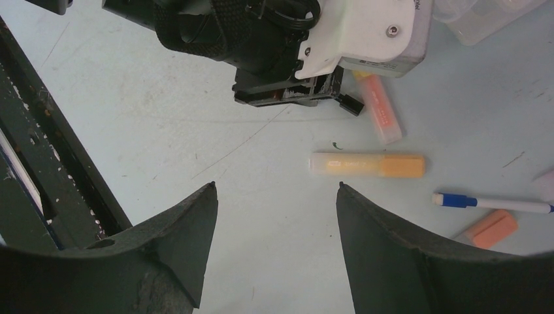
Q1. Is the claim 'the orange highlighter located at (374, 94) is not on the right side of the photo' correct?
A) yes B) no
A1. B)

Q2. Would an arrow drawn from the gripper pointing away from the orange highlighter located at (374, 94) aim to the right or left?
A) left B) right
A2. A)

